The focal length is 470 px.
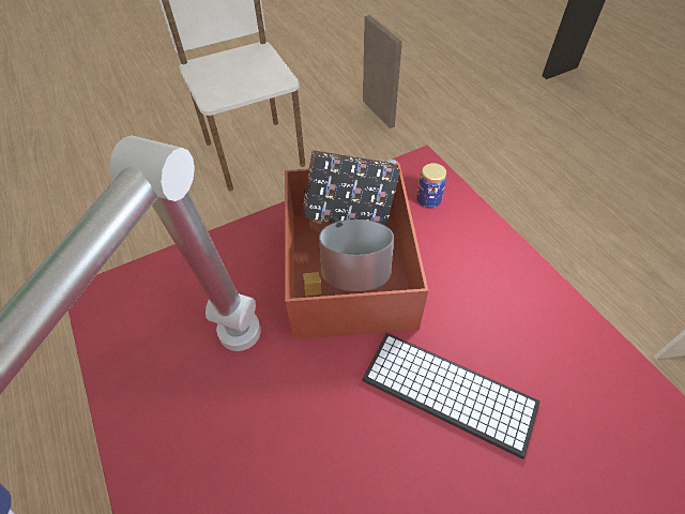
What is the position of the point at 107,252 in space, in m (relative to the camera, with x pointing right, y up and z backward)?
(-0.298, 0.006, -0.591)

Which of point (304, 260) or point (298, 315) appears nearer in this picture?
point (298, 315)

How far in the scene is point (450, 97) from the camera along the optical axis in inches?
105.98

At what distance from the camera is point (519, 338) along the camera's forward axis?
109.4 centimetres

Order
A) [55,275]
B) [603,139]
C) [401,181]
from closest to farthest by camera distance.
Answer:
[55,275]
[401,181]
[603,139]

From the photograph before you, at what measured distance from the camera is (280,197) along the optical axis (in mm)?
2229

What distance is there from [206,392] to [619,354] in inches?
36.89

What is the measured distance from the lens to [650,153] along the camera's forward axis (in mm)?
2375

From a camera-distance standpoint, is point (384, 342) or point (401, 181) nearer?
point (384, 342)

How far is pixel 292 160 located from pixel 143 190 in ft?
5.964

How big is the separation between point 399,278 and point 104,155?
6.396 ft

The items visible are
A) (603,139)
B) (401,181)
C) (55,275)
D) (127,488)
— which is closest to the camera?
(55,275)

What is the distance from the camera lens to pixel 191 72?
2.064 m

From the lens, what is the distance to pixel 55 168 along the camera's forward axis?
237.9 cm

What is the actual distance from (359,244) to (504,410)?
497 mm

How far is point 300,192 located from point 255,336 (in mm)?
416

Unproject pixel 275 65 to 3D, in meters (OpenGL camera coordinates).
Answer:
(-0.299, 0.854, -2.084)

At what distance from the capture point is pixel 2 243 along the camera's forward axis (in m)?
2.083

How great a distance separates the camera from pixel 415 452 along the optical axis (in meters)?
0.944

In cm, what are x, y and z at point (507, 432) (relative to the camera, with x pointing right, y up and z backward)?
(33.7, -35.6, -94.9)

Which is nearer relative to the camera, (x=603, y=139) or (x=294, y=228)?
(x=294, y=228)

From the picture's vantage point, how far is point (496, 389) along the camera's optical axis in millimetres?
1004

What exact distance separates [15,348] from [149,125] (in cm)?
232.9
